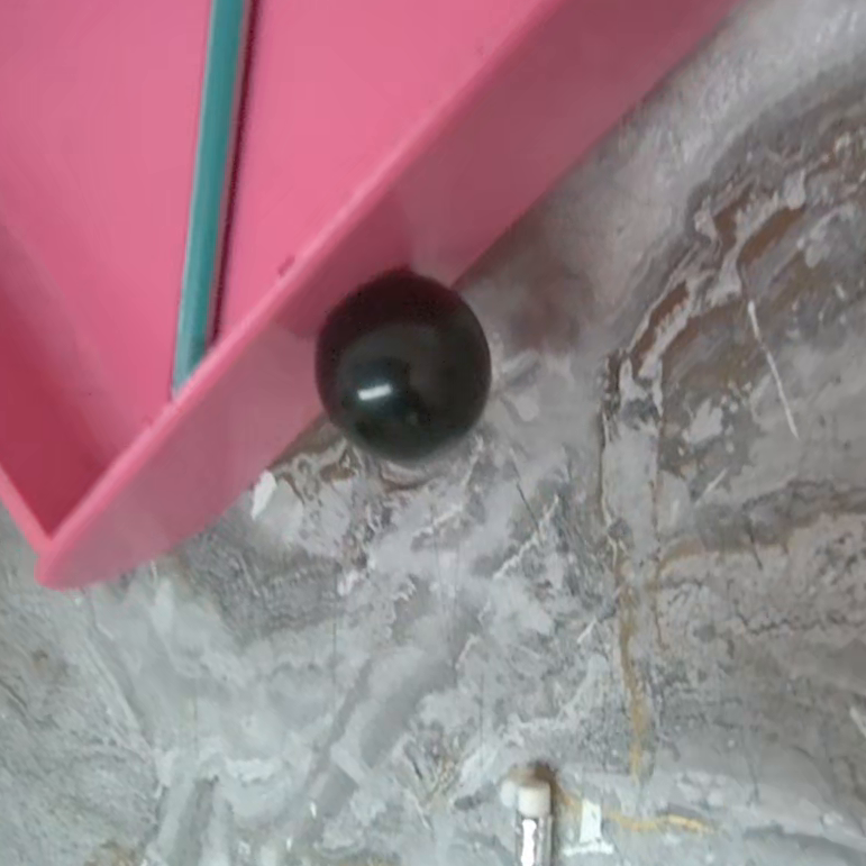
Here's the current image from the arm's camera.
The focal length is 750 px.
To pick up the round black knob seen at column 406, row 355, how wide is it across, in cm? I'd put it at 2.9 cm.
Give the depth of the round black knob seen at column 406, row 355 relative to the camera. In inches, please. That's 4.8 in.
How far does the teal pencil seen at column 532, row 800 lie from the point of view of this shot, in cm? 16.2 cm or so.
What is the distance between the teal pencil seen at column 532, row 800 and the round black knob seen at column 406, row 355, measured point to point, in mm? That's roughly 92 mm.
